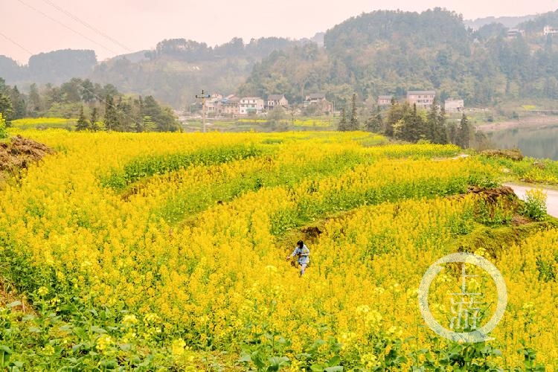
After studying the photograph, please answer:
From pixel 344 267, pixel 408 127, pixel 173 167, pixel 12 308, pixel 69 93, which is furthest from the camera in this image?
pixel 69 93

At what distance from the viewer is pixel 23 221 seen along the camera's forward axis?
1039cm

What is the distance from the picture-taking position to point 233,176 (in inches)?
663

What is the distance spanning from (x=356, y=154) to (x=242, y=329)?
16047 millimetres

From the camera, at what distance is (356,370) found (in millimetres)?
5152

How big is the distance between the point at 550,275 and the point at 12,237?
11.8m

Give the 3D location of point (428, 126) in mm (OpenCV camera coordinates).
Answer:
(14689, -5796, 48156)

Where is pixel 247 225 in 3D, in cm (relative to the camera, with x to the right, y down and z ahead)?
(-80, 99, 1250)

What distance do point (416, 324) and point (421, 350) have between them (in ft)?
4.23

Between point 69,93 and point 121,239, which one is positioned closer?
point 121,239

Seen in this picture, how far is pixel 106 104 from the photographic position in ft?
163

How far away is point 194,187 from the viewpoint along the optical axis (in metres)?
15.2

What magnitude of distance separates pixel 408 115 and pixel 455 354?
44.9 m

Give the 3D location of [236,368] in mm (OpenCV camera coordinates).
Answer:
(-527, 2288, 6156)

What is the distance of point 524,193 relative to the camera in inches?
724

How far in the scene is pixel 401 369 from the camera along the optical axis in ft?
18.4

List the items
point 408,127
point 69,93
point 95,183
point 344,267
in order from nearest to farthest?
point 344,267 → point 95,183 → point 408,127 → point 69,93

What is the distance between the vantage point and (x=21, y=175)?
47.4ft

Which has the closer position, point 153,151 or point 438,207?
point 438,207

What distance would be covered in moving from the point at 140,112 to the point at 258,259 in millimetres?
59041

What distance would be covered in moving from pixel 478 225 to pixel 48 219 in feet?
37.2

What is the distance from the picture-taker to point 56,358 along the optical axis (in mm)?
5270

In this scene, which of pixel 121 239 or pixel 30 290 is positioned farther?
pixel 121 239
